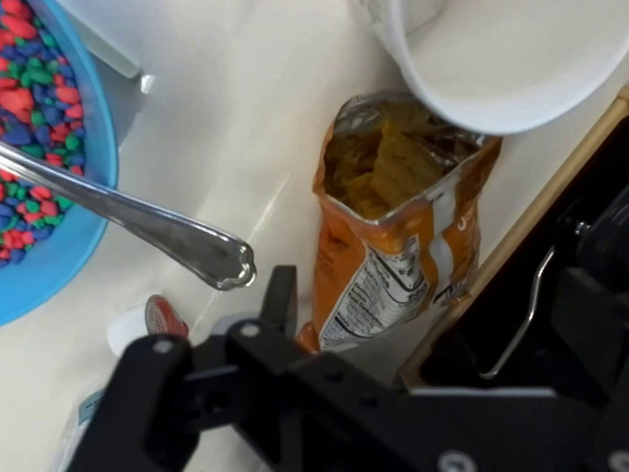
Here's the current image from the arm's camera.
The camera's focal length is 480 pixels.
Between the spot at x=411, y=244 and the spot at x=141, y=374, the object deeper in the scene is the spot at x=411, y=244.
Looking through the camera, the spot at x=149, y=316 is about 27.8 centimetres away.
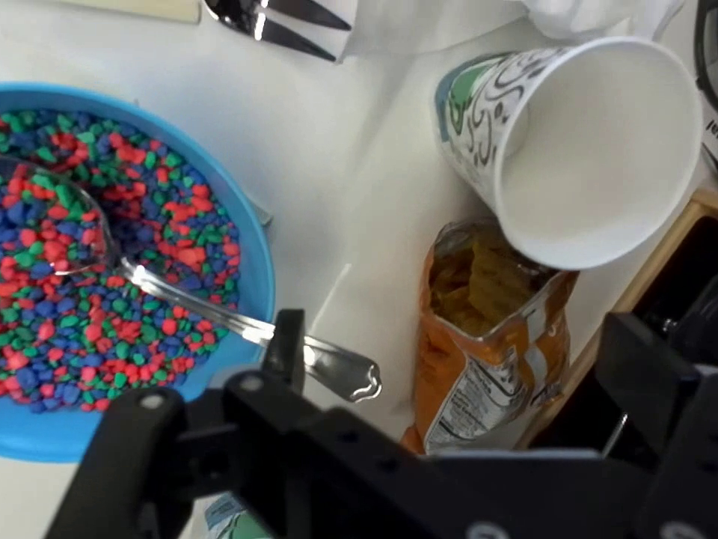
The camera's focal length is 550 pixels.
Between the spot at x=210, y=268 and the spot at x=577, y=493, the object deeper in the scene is the spot at x=210, y=268.
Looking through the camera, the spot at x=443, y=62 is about 30.7 centimetres away.
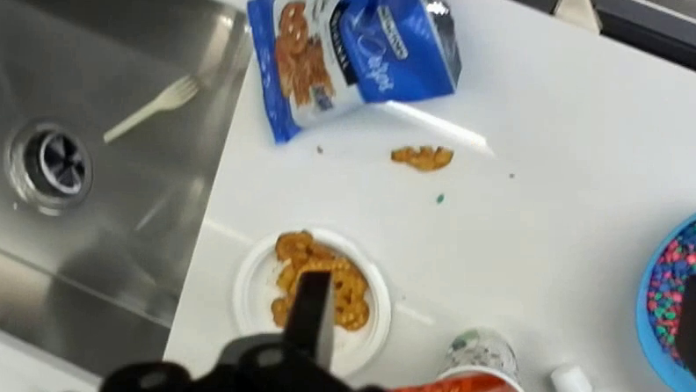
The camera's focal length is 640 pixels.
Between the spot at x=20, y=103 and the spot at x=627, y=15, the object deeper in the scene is the spot at x=20, y=103.
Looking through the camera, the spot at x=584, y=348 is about 56.2 centimetres away.
